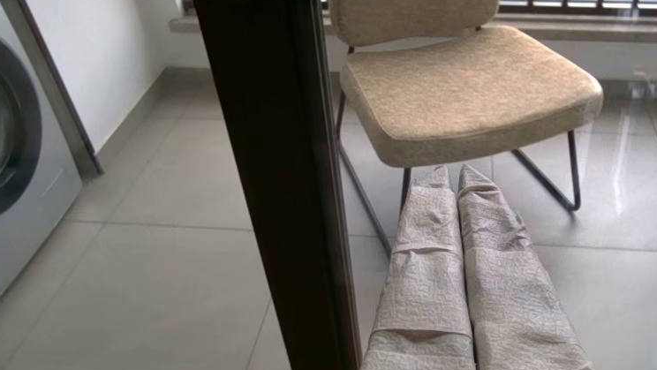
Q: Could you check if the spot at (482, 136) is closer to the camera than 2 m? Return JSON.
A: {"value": true}
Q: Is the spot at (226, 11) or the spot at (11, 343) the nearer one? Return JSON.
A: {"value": "spot at (226, 11)"}
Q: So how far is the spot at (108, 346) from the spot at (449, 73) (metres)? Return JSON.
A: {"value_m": 1.12}
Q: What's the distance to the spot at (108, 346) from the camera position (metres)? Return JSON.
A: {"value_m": 1.48}
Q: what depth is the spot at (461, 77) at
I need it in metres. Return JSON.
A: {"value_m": 1.54}
